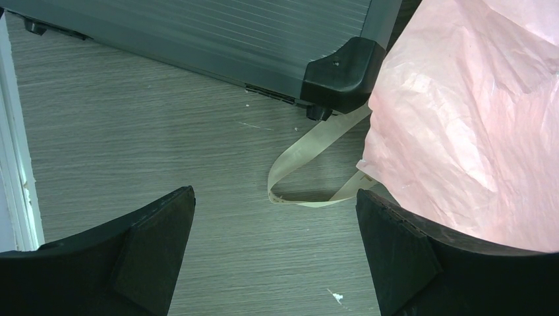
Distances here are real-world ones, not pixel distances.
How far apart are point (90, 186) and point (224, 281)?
180mm

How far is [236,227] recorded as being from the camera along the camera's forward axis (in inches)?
12.13

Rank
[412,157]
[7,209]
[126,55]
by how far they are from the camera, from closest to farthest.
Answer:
[412,157] → [126,55] → [7,209]

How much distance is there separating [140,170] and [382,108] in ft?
0.823

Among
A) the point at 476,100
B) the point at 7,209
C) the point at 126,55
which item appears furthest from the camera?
the point at 7,209

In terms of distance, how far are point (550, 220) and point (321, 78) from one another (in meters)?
0.269

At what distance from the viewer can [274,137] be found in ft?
0.979

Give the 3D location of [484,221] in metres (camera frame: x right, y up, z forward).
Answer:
(0.161, -0.050, 0.221)

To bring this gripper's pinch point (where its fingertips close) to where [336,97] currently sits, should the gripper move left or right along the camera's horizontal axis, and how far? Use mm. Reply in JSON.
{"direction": "right", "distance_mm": 43}

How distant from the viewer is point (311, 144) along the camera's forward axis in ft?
0.969

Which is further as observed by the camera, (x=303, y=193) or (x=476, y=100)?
(x=303, y=193)

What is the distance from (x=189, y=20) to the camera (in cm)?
19.4

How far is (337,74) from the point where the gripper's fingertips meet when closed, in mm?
97

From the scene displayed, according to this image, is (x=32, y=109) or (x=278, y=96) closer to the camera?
(x=278, y=96)

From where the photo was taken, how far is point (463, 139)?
8.82 inches

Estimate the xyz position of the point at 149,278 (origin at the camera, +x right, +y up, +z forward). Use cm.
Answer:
(-4.5, -4.2, 9.8)

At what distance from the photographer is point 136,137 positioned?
303mm

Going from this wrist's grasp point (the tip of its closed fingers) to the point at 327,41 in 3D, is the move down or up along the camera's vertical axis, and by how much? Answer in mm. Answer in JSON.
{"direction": "up", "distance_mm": 97}

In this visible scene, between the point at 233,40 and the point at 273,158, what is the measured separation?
136 mm

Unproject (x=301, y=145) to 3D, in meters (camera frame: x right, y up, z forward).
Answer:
(0.023, 0.013, 0.296)

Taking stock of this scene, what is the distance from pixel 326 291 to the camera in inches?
12.25

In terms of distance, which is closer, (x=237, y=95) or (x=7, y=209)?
(x=237, y=95)

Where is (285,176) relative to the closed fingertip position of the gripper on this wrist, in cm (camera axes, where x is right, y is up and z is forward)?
(0.9, -0.1, 15.2)

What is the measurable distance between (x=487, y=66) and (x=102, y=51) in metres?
0.366

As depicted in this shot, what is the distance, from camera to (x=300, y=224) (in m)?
0.306

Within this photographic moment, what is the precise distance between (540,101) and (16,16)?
526 millimetres

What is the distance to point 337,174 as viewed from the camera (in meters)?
0.299
